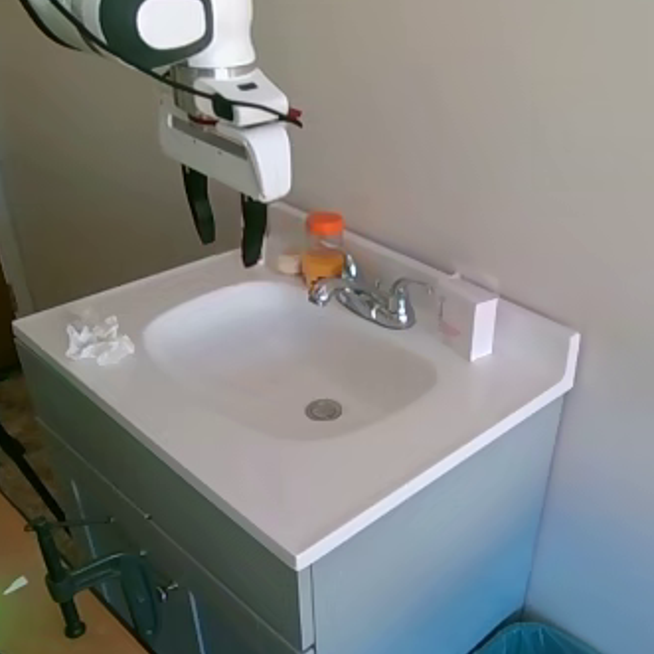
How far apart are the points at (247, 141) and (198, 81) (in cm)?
7.5
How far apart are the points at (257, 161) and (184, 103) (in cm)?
10.0
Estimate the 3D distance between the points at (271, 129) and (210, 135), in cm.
8.8
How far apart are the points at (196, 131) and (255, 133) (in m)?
0.112
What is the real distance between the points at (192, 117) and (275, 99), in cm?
10.0
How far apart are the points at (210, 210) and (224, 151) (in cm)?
12.2
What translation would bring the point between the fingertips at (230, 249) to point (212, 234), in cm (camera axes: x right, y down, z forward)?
-2.7, -2.4, 2.1
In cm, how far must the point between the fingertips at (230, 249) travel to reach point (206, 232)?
4.2
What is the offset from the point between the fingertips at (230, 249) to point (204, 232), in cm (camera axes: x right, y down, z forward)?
-3.4, -2.4, 1.1
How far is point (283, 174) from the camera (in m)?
0.815
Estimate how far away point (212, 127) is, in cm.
82.6
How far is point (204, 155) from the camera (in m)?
0.857
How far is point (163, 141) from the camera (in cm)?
90.4
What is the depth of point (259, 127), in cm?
78.5
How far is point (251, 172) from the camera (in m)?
0.809
